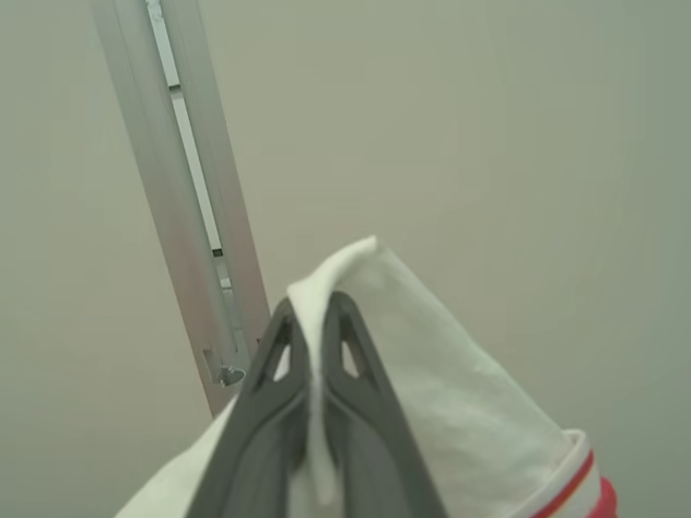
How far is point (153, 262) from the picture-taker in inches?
16.93

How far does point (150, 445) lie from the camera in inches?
19.59

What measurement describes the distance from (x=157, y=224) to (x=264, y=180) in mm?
108

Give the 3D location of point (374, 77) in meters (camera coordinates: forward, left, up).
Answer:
(0.332, -0.017, 0.111)

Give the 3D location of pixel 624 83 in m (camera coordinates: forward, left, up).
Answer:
(0.330, -0.163, 0.103)

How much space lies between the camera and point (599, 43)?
32.1 centimetres

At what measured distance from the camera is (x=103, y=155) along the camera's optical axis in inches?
15.40

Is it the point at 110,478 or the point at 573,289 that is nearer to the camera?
the point at 573,289

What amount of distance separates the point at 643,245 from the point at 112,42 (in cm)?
38.3

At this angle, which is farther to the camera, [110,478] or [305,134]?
[110,478]

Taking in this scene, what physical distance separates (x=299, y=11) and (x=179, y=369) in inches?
12.34

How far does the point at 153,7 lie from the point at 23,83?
111 mm

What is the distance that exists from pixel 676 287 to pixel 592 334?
60mm

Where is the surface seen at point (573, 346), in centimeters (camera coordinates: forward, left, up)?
(39.6, -16.0, -6.3)

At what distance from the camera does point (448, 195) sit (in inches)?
14.09

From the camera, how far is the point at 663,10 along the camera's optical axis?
330 mm

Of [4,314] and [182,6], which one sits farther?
[4,314]

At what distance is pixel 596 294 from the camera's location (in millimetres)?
378

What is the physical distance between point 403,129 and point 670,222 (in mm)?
179

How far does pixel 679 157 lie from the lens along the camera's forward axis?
1.141ft

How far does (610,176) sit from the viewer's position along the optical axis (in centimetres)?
34.9
